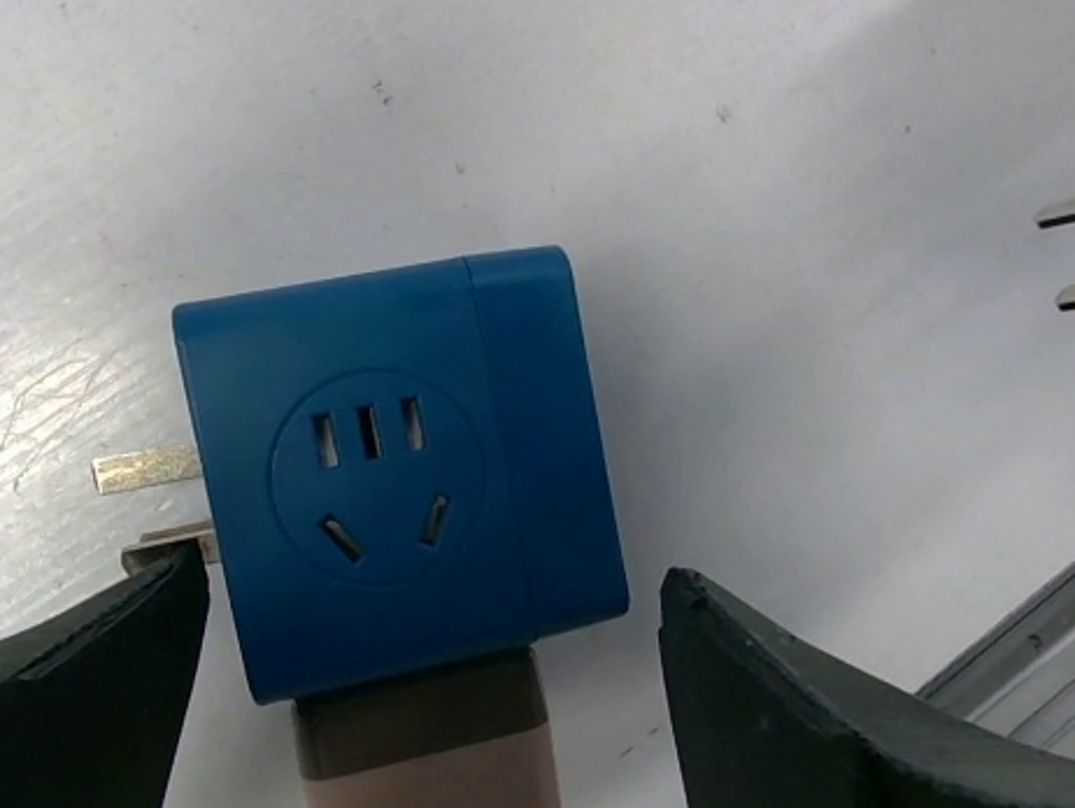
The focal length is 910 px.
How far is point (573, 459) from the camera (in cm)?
13.7
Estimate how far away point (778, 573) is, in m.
0.208
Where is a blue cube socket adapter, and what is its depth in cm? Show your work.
Position in the image: (396, 431)
Edge pixels: (368, 274), (437, 664)
Apparent size = √((437 − 368)² + (664 − 274)²) = 396 px
Real size ≈ 5.8 cm
Distance = focal length × real size / apparent size = 910 × 5.8 / 396 = 13.3 cm
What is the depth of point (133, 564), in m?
0.181
